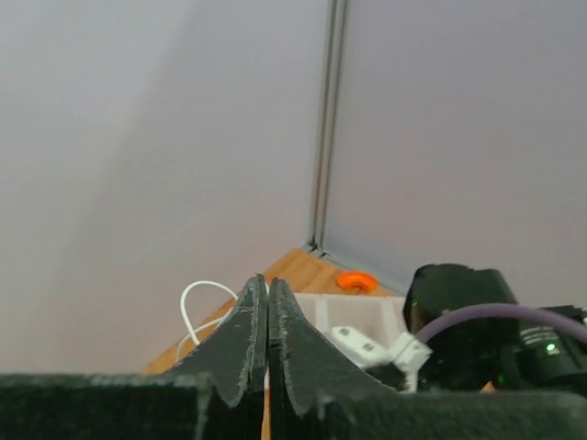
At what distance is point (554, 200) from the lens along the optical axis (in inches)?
32.72

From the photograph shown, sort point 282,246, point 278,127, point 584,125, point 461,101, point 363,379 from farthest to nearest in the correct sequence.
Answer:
point 282,246 > point 278,127 > point 461,101 > point 584,125 > point 363,379

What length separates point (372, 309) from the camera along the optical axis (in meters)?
0.898

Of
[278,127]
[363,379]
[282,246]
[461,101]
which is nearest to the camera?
[363,379]

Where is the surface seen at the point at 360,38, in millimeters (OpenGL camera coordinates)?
(125, 341, -908)

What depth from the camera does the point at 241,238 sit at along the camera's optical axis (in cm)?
94.2

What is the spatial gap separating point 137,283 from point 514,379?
0.566 meters

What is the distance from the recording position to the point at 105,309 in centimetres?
70.0

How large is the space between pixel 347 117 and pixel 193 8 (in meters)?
0.442

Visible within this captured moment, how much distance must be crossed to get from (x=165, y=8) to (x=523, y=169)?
2.088 ft

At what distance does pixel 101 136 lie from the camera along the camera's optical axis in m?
0.593

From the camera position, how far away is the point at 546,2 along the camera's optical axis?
718 mm

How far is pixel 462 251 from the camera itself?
0.977 m

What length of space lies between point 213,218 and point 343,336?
0.560m

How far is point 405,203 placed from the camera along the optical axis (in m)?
1.008

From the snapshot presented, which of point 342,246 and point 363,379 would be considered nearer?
point 363,379

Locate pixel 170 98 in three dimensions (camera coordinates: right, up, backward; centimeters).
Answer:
(-17.3, 17.1, -66.3)

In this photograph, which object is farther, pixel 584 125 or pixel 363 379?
pixel 584 125

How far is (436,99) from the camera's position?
2.869 ft

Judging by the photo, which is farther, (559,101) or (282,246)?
(282,246)

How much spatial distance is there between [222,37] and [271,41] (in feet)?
0.397

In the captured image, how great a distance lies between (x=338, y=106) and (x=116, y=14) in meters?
0.541

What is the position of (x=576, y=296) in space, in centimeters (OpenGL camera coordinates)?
(51.6, -14.1, -88.1)
